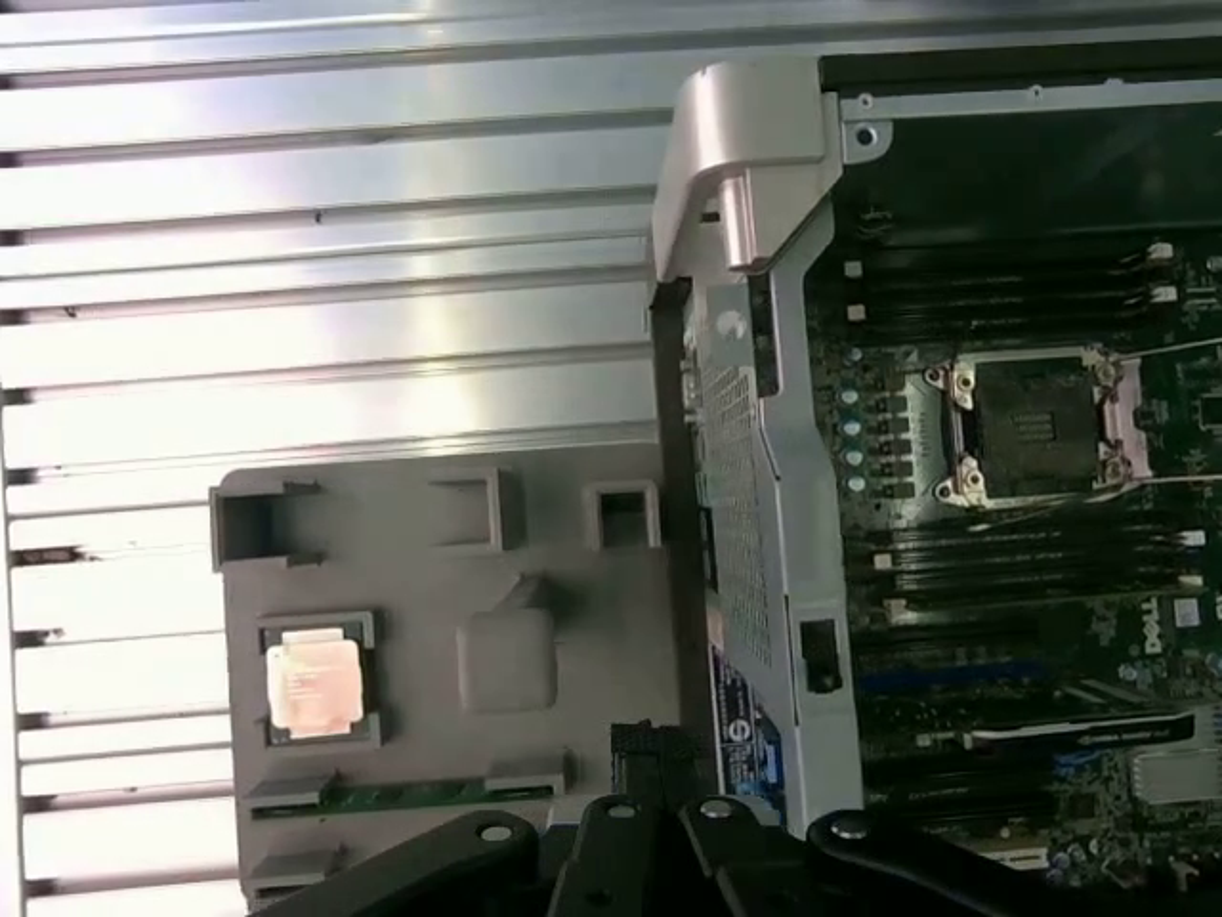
Q: For my lab report, what is the width of the cpu socket @ (x=1037, y=428) in mm? A rough figure will do.
A: 91
